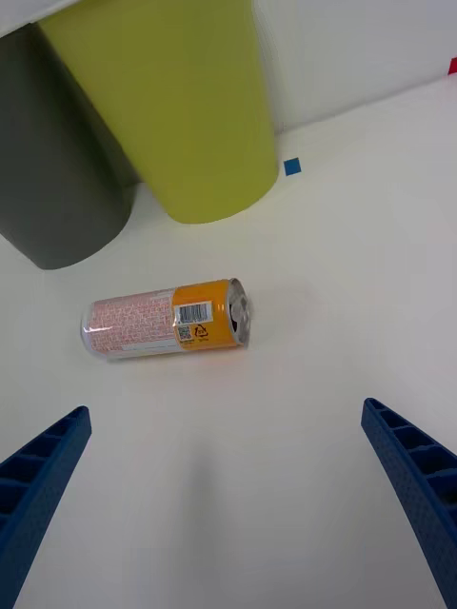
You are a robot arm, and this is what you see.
For the can at (168, 320), is its width over 3 cm? True or false?
=> True.
How much does the can at (168, 320) measure along its longest side (cm)?
=> 13.9 cm.
